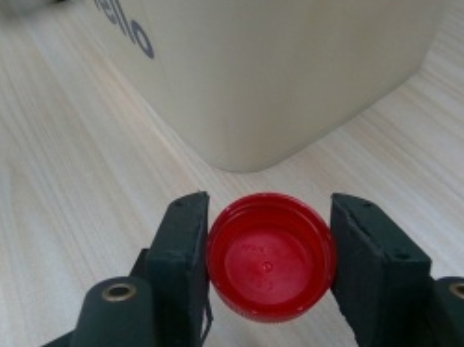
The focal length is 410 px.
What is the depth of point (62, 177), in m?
0.19
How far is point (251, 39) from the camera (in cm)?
12.1
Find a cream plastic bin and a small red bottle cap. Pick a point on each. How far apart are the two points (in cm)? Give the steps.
Cream plastic bin: pixel (258, 56), depth ≈ 12.7 cm
Small red bottle cap: pixel (271, 253), depth ≈ 9.2 cm
Offset in the image plane ≈ 5.7 cm
Depth offset = 12.7 - 9.2 = 3.5 cm
Total distance = √(offset in the image plane² + depth offset²) = √(5.7² + 3.5²) = 6.7 cm
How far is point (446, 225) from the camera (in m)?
0.16
